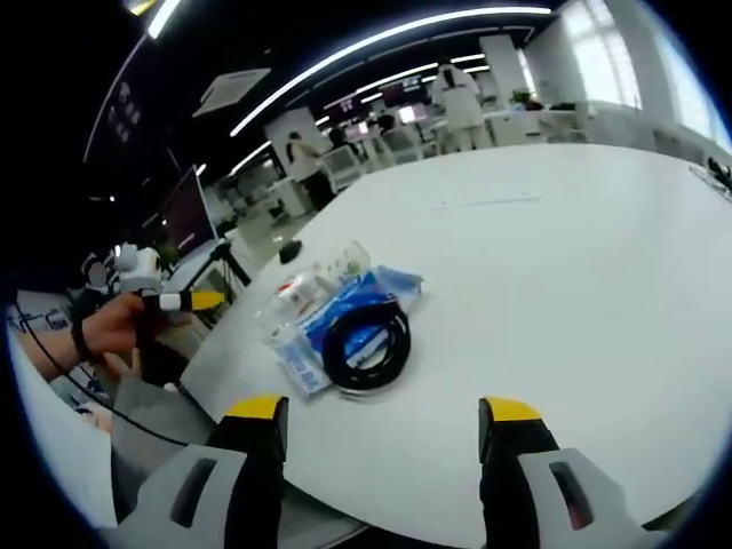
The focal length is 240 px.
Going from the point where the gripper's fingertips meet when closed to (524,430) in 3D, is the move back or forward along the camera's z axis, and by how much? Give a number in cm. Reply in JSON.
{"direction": "back", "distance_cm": 6.0}

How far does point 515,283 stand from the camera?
28.3 cm

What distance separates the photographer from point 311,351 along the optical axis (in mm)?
301

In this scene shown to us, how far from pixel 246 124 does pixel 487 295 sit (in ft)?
17.217

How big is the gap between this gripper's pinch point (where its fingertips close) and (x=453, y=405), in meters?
0.113

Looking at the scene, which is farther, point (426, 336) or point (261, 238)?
point (261, 238)

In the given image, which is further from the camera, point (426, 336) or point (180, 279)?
point (180, 279)

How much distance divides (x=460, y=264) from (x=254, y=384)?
0.371 m

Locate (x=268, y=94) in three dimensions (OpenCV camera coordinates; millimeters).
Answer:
(-1945, -3410, 3000)

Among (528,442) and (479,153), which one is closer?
(528,442)

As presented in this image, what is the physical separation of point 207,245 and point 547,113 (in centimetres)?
365.8

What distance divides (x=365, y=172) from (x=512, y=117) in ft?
6.721

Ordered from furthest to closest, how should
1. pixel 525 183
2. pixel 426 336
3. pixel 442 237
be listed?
pixel 525 183
pixel 442 237
pixel 426 336

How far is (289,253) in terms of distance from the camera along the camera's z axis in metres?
0.623

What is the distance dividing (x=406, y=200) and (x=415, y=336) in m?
0.469

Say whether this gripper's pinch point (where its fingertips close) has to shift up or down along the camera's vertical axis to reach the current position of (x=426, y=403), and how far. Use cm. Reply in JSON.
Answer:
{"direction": "down", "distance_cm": 6.1}

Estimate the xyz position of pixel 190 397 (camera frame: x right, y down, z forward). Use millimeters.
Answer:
(-385, 233, 348)

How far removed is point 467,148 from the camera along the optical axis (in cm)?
241.2

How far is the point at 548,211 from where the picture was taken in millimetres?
371

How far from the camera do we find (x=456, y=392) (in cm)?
21.1

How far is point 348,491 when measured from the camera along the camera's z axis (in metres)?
0.165

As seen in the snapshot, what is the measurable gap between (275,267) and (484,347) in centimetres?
59.0

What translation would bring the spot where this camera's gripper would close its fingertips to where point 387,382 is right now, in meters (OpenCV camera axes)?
(0.000, 0.048, 0.114)

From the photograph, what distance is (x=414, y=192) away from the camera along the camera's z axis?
2.221 feet

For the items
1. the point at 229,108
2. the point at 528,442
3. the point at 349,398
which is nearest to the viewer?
the point at 528,442

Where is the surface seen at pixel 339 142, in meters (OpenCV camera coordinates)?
(-0.517, -1.950, 2.880)

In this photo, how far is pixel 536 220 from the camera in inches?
14.32
